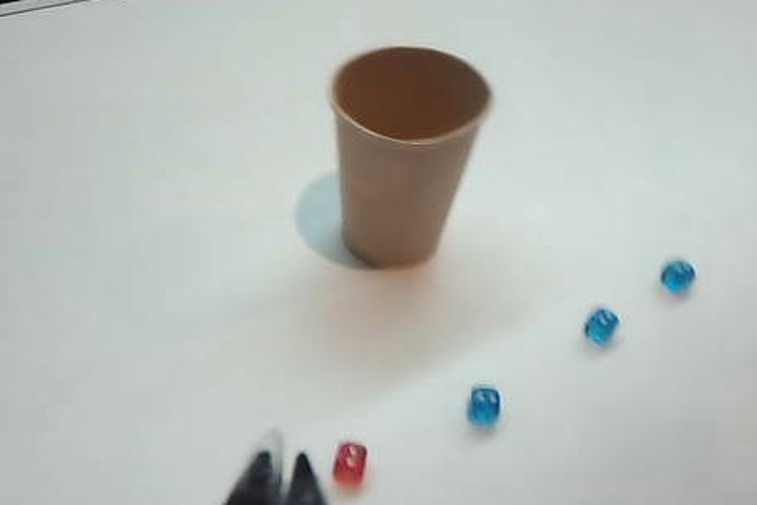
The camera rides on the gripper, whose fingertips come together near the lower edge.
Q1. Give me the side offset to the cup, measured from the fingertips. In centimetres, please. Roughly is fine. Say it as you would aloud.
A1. Right: three centimetres.

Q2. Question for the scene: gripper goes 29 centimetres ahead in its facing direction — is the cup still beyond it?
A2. No.

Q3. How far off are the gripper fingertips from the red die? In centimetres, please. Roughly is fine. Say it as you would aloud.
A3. Twenty centimetres.

